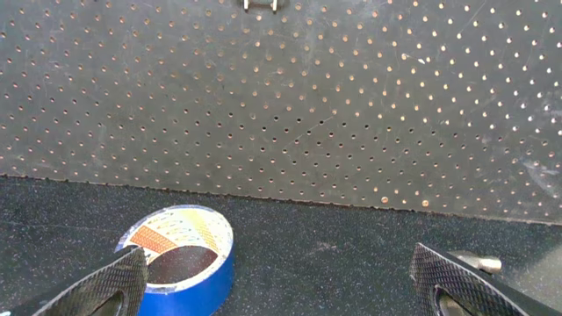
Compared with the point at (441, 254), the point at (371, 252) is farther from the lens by 0.214 m.
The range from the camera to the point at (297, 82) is 0.310 m.
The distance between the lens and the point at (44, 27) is 0.301 m.
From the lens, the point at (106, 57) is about 0.309 m away.
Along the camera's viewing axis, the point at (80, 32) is 0.301 m out.
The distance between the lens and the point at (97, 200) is 0.339 m.
